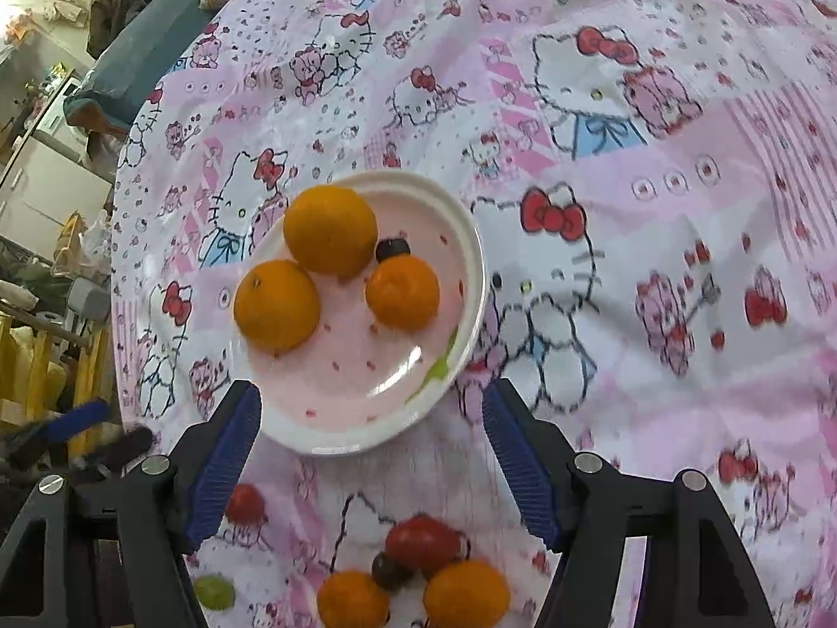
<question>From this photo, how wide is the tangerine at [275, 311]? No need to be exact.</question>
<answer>6 centimetres</answer>
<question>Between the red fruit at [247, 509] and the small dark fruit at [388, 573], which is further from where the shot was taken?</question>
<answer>the red fruit</answer>
